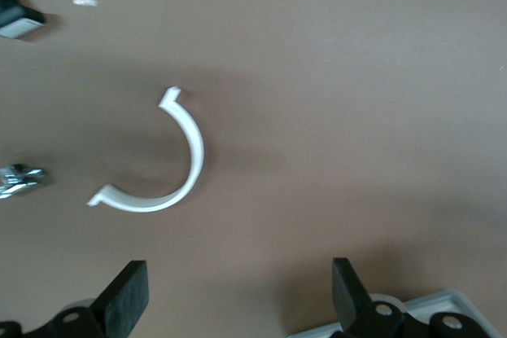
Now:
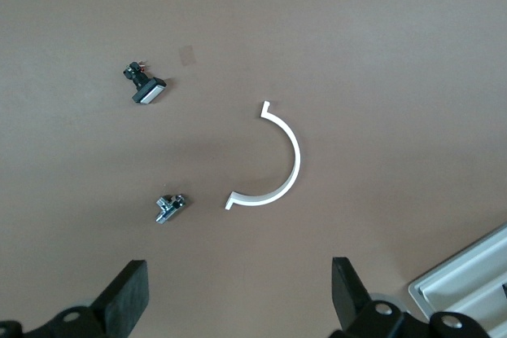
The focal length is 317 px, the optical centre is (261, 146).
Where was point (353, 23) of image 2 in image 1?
[313, 23]
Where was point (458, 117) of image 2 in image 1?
[398, 177]
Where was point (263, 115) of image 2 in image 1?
[163, 104]
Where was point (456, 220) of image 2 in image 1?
hidden
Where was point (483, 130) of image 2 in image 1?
[419, 200]
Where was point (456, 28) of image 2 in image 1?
[430, 74]
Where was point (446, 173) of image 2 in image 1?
[364, 233]
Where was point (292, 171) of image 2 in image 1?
[187, 181]
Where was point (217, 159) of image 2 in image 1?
[97, 139]
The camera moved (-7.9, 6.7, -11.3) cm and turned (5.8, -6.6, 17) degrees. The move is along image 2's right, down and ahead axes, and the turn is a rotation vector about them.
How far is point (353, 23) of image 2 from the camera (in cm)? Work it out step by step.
Same point in image 1: (313, 23)
Lens distortion: small
With the camera's turn undone = (313, 23) rotated by (-5.8, 6.6, -17) degrees = (315, 41)
Shift in x = 315 - 353 = -38 px
Pixels from centre = 315 - 261 = 54 px
Depth = (focal length × move right - pixels from centre × move ahead) / shift = (317 × (-7.9) - 54 × (-11.3)) / (-38) = (-2504.3 - (-610.2)) / (-38) = -1894.1 / (-38) = 49.8 cm
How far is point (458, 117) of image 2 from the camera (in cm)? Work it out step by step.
Same point in image 1: (398, 177)
Lens distortion: small
With the camera's turn undone = (398, 177) rotated by (-5.8, 6.6, -17) degrees = (453, 162)
Shift in y = 162 - 117 = 45 px
Pixels from centre = 162 - 146 = 16 px
Depth = (focal length × move down - pixels from centre × move ahead) / shift = (317 × 6.7 - 16 × (-11.3)) / 45 = (2123.9 - (-180.8)) / 45 = 2304.7 / 45 = 51.2 cm
